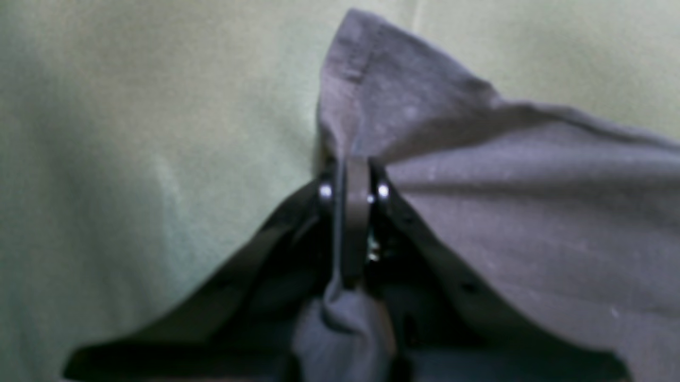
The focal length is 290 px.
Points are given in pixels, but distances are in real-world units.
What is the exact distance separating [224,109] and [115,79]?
0.051 meters

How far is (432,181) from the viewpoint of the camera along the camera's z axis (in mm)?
129

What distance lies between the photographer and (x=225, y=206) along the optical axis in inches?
4.71

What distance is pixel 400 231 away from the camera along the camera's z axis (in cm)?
8.3

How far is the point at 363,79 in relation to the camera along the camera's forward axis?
130 millimetres

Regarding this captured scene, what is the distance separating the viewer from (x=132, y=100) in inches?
4.95

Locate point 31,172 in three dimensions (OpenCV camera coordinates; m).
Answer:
(-0.130, -0.009, 0.116)

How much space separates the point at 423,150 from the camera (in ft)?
0.430

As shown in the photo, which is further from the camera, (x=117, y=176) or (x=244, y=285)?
(x=117, y=176)

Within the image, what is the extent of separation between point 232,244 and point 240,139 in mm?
46

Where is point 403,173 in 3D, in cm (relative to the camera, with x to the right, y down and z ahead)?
(2.6, -0.9, 12.9)

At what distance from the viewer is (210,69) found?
132 mm

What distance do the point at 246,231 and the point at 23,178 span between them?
0.094 meters

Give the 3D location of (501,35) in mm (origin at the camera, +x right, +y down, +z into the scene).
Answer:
(85, -86, 156)

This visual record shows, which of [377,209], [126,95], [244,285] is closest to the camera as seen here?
[244,285]

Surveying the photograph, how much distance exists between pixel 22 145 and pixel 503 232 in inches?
8.36

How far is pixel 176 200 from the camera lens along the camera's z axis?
0.119 meters

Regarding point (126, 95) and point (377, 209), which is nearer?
point (377, 209)

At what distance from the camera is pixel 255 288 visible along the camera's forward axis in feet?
0.203

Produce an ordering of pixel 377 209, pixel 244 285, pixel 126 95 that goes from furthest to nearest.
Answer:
pixel 126 95 → pixel 377 209 → pixel 244 285

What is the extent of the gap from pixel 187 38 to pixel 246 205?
3.36 inches

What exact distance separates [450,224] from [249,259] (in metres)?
0.093

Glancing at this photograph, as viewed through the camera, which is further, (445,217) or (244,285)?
(445,217)
